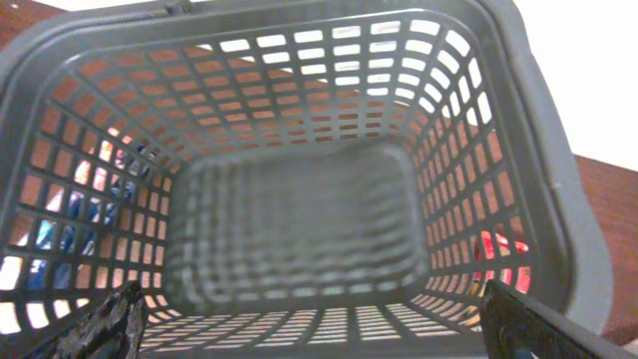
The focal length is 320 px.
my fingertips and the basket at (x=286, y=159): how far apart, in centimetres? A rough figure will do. ~41 cm
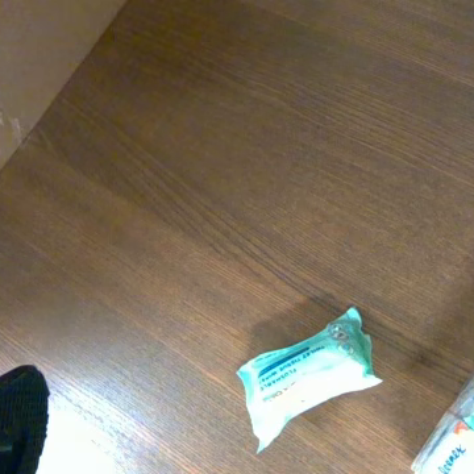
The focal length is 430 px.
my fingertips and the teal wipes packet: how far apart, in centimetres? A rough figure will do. ~26 cm
